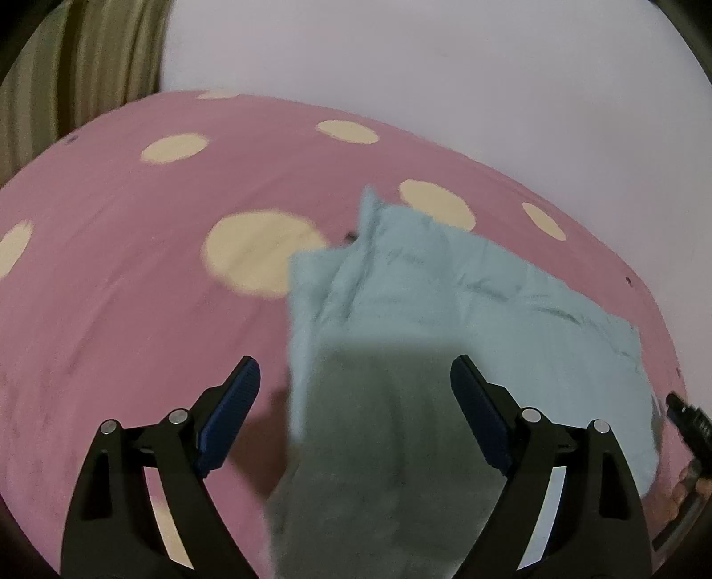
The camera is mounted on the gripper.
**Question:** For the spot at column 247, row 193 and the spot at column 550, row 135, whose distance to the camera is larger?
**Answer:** The spot at column 550, row 135

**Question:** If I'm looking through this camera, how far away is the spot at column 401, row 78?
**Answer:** 46.3 centimetres

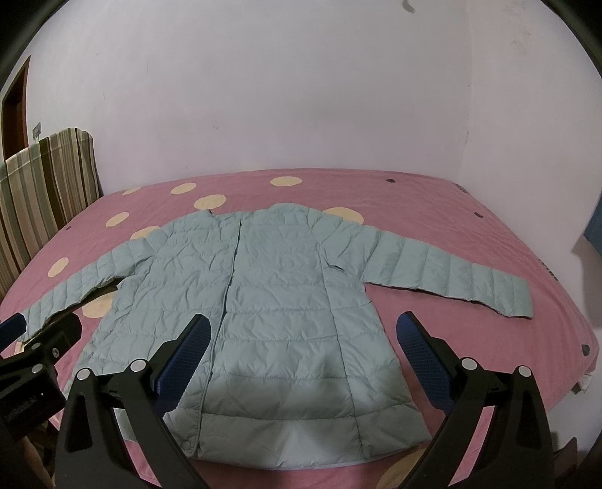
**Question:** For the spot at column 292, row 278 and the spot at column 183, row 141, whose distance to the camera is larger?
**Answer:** The spot at column 183, row 141

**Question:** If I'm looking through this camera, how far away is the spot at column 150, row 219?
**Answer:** 56.1 centimetres

